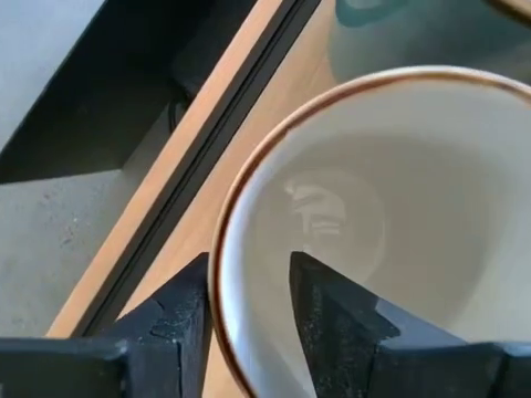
(1) The mug @ (371,32) within 0.069 meters of the fingers' ends?
Solution: Nope
